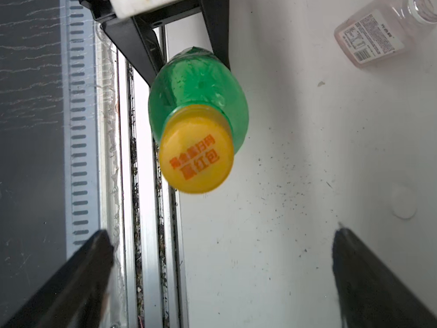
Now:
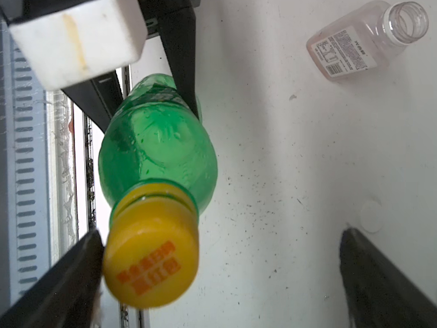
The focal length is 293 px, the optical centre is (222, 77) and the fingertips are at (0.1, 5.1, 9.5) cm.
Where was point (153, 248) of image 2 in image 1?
[198, 140]
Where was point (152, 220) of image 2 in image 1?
[196, 118]
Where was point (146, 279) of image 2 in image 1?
[192, 166]
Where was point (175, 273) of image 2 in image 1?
[215, 162]
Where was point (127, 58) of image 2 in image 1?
out of view
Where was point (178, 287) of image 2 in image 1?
[217, 176]
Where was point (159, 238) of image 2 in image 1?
[203, 132]
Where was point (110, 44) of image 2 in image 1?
out of view
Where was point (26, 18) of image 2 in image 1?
out of view
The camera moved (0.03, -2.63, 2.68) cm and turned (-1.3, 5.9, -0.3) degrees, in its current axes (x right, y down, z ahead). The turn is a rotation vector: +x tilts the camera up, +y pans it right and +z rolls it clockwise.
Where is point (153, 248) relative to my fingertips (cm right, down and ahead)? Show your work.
Same point in image 1: (198, 140)
Lens distortion: small
Without the rotation = (198, 140) rotated by (1.3, -5.9, 0.3) degrees = (167, 134)
Parallax in y = 134 - 248 = -114 px
Pixels from centre = 134 - 77 = 57 px
Depth = (focal length * move down - pixels from centre * move ahead) / parallax = (293 * (-2.63) - 57 * 2.68) / (-114) = (-770.59 - 152.76) / (-114) = -923.35 / (-114) = 8.1 cm
Right of the camera: about -1.9 cm
Down from the camera: about 4.4 cm
Offset = (right, down, depth) - fingertips = (-1.9, 4.4, 8.1) - (0.1, 5.1, 9.5) = (-2.0, -0.7, -1.4) cm
Between the fingers? maybe
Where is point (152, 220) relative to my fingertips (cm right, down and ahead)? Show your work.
Same point in image 1: (196, 118)
Lens distortion: small
Without the rotation = (196, 118) rotated by (1.3, -5.9, 0.3) degrees = (165, 112)
Parallax in y = 112 - 220 = -108 px
Pixels from centre = 112 - 77 = 35 px
Depth = (focal length * move down - pixels from centre * move ahead) / parallax = (293 * (-2.63) - 35 * 2.68) / (-108) = (-770.59 - 93.8) / (-108) = -864.39 / (-108) = 8.0 cm
Right of the camera: about -1.9 cm
Down from the camera: about 3.6 cm
Offset = (right, down, depth) - fingertips = (-1.9, 3.6, 8.0) - (0.1, 5.1, 9.5) = (-2.0, -1.5, -1.5) cm
Between the fingers? no
